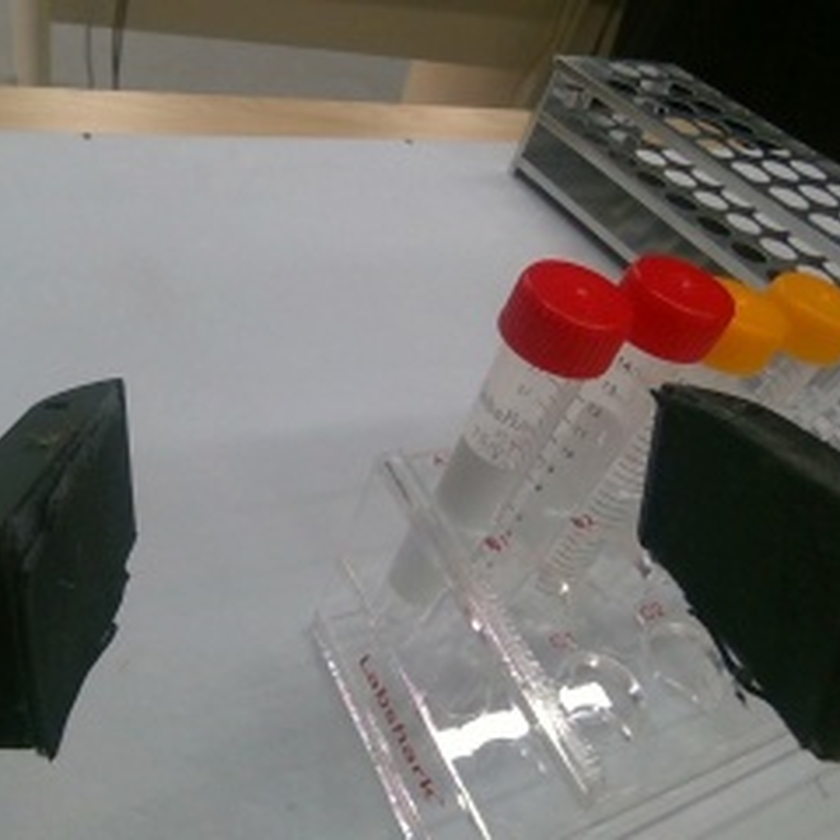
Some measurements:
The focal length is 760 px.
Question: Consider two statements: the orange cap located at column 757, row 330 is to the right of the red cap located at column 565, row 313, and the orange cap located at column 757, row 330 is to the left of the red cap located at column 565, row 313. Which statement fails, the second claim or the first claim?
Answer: The second claim.

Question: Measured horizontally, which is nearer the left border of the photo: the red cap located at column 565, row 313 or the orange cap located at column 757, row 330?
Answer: The red cap.

